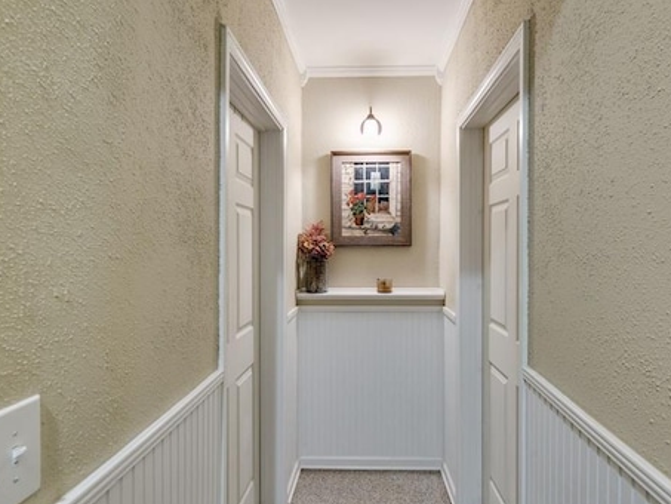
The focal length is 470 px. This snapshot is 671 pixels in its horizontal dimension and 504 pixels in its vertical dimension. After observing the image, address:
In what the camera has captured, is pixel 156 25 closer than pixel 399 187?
Yes

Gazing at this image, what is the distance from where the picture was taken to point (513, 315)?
1.87 m

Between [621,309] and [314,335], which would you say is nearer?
[621,309]

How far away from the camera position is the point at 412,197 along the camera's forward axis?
3022mm

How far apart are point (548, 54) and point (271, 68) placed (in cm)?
129

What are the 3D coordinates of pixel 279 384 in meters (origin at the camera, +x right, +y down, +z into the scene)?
(-0.28, 0.67, 2.42)

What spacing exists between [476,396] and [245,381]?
1.15 m

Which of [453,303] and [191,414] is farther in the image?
[453,303]

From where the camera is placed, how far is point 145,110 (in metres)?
0.97

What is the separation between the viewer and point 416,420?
2.86m

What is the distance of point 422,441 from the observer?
2.86m

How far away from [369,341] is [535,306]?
1.65 metres

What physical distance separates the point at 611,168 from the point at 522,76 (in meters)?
0.60

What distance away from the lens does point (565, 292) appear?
3.67ft

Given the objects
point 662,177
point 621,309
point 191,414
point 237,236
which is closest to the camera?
point 662,177

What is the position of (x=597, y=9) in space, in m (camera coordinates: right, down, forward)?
(0.54, -0.50, 0.92)

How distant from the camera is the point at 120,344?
89 cm

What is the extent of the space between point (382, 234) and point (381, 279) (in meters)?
0.29

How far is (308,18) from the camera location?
2.36 meters

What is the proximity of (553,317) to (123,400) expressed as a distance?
39.7 inches

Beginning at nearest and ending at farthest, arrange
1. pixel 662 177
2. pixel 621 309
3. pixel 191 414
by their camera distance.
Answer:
pixel 662 177
pixel 621 309
pixel 191 414

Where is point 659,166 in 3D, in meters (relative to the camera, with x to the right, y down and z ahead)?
(0.53, -0.14, 0.73)

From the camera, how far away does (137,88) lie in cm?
93
